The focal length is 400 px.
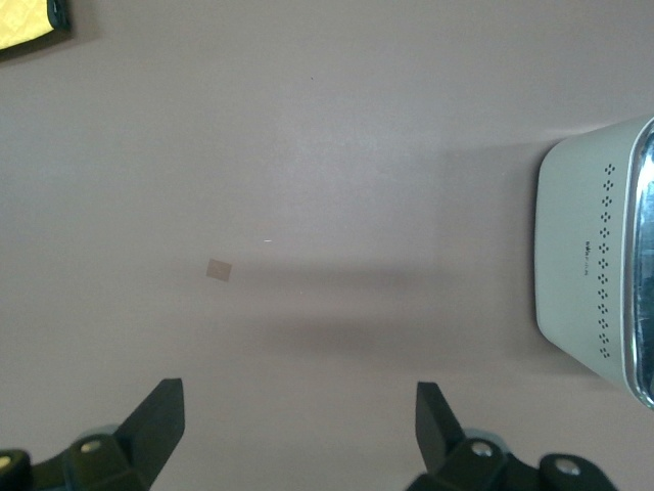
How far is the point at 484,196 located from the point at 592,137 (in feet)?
0.417

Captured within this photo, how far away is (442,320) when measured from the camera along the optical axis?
1.630 ft

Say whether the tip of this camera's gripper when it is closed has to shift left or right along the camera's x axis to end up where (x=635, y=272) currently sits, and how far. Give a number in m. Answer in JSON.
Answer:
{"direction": "right", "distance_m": 0.248}

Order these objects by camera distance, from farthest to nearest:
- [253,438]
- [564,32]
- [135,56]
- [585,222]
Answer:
[253,438], [135,56], [564,32], [585,222]

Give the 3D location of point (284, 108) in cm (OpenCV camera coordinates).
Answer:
(-5.5, -16.8, 47.9)

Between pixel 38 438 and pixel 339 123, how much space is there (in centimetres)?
59.0

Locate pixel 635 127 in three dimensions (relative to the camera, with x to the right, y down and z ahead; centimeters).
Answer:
(24.4, -9.6, 31.2)

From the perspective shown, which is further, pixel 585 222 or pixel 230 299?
pixel 230 299

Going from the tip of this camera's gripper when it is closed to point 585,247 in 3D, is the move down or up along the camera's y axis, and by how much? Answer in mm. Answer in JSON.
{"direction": "up", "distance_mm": 60}

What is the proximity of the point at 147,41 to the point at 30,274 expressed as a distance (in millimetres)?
338

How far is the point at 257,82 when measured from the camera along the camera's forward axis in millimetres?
478

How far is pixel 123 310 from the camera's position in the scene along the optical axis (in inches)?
20.34

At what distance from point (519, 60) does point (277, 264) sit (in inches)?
14.85

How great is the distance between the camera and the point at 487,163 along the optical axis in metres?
0.473

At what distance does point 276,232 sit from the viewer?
0.496 m

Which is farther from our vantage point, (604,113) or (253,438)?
(253,438)

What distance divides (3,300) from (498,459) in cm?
63.8

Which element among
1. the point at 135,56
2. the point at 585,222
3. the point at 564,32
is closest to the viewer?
the point at 585,222

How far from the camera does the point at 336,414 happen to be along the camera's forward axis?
0.518m

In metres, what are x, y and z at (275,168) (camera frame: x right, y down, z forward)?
(-0.067, -0.097, 0.487)

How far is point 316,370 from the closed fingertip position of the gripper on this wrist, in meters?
0.363

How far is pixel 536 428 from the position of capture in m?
0.506

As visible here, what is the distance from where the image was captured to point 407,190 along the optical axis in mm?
482

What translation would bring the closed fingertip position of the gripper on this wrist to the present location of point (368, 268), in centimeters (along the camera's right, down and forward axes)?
(5.9, -3.3, 33.1)

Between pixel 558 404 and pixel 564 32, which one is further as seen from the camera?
pixel 558 404

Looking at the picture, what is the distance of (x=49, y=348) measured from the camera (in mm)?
527

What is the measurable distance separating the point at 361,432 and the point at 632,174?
41.6 centimetres
